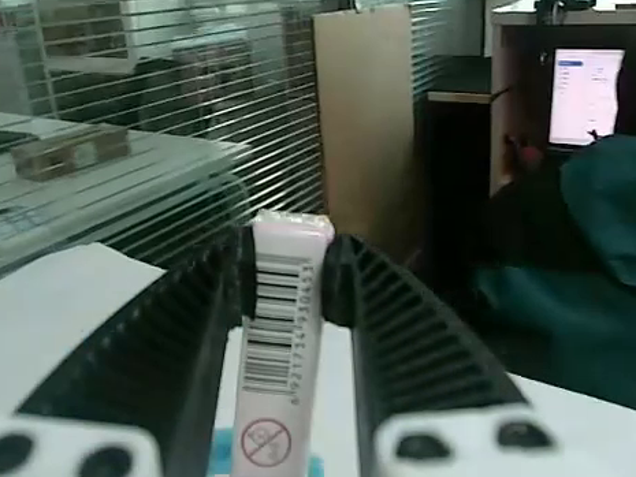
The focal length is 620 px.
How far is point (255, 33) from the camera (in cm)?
102.4
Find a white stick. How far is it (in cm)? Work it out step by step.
Location: (276, 354)
Edge pixels: (241, 347), (318, 354)
Size in the image = sqrt((318 - 241)**2 + (354 - 347)**2) = 77 px
Real size ~ 1.7 cm
Distance = focal length * real size / size in the image = 620 * 1.7 / 77 = 13.7 cm
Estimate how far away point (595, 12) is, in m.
1.132
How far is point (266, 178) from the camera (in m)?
1.074
